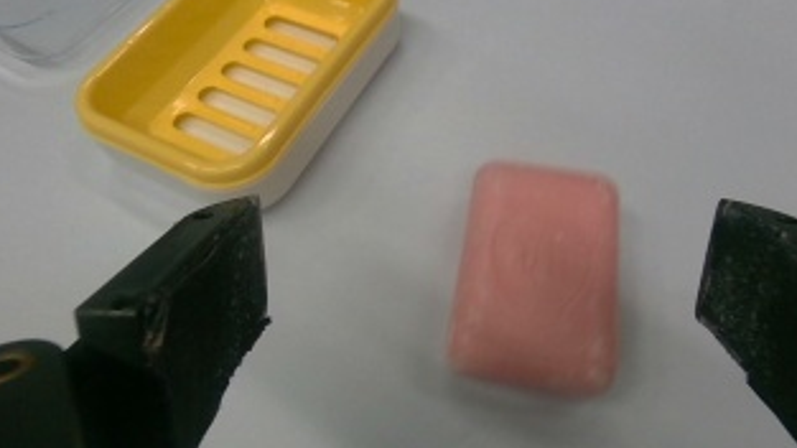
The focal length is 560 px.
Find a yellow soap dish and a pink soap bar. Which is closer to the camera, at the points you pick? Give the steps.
Yellow soap dish: at (220, 95), depth ≈ 25.2 cm
Pink soap bar: at (533, 324), depth ≈ 17.1 cm
Comparison: 17.1 < 25.2
Closer to the camera: pink soap bar
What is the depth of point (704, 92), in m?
0.255
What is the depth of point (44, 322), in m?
0.210
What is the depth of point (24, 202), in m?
0.238
